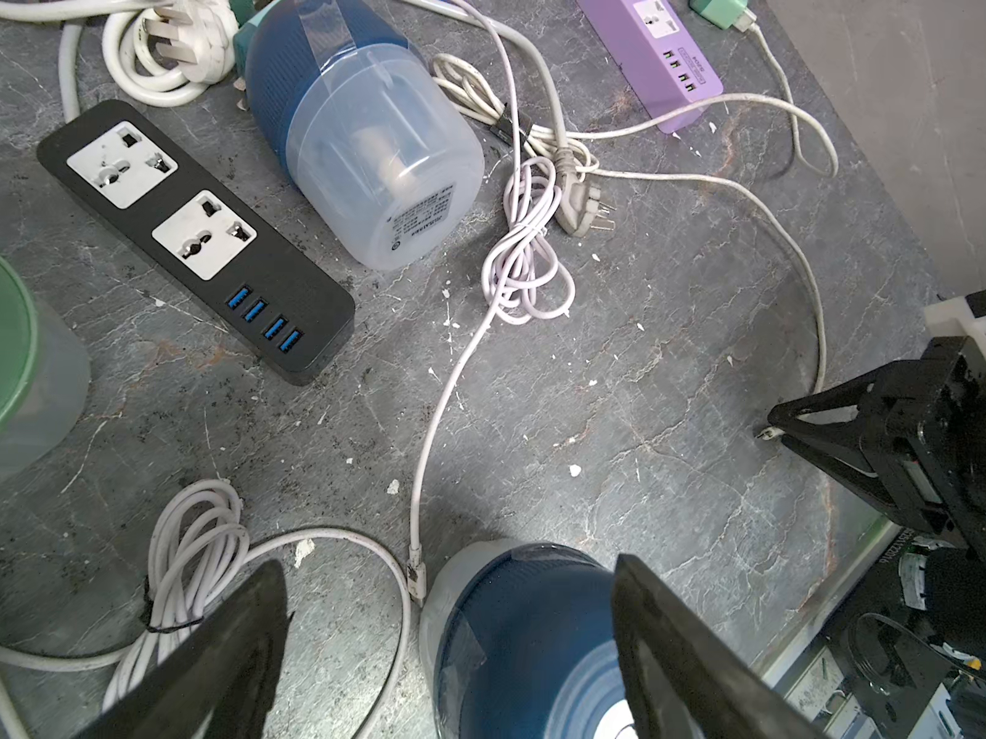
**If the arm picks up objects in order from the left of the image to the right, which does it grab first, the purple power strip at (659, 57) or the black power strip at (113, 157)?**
the black power strip

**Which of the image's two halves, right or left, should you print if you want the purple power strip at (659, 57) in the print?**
right

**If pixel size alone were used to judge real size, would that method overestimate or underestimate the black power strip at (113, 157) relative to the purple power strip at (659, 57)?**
overestimate

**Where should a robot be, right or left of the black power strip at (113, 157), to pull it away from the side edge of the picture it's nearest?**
right

